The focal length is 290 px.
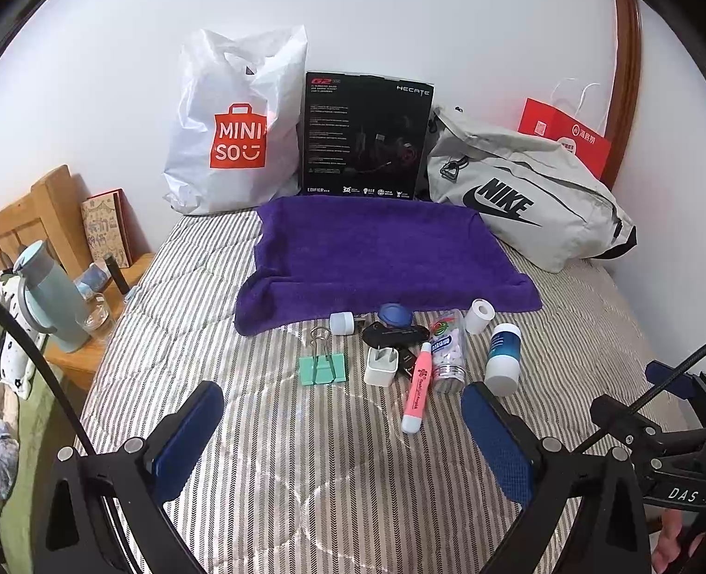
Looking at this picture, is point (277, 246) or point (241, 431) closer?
point (241, 431)

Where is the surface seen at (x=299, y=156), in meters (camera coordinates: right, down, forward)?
(-0.092, -0.231, 0.461)

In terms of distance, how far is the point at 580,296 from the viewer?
0.384 meters

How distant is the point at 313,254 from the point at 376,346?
0.175 meters

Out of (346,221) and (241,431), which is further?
(346,221)

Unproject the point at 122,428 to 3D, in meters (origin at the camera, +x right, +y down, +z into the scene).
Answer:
(-0.218, 0.132, 0.178)

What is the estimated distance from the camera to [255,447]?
196 millimetres

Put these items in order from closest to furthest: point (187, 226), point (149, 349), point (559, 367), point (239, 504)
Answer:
1. point (239, 504)
2. point (149, 349)
3. point (559, 367)
4. point (187, 226)

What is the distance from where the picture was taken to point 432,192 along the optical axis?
0.516 metres

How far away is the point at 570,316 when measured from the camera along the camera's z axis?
1.130ft

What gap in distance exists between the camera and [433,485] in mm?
184

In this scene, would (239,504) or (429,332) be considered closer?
(239,504)

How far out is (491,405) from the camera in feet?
0.278

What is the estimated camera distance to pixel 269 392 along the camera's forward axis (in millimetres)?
237

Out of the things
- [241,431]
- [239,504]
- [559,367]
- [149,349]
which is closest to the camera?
[239,504]

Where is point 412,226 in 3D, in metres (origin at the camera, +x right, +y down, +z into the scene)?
(0.098, -0.099, 0.451)

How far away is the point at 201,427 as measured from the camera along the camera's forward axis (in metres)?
0.079

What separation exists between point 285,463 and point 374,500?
77 mm

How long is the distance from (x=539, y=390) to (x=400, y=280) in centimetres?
21.7

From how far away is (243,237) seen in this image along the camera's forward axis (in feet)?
1.339

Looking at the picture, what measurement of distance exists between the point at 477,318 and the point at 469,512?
0.199 m

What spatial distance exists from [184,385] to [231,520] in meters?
0.136

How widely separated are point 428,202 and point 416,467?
39.7cm
